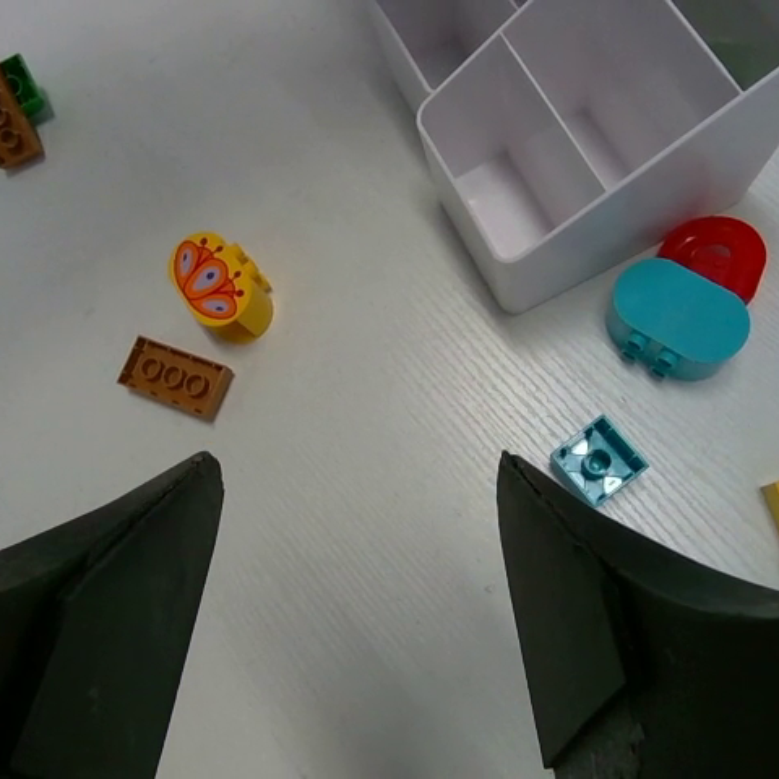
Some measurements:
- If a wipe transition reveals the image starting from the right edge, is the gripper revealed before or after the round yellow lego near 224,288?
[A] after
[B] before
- B
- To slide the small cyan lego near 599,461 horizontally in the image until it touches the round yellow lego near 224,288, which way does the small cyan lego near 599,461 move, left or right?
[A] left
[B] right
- A
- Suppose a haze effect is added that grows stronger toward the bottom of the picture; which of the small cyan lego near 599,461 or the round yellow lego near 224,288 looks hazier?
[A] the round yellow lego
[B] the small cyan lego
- B
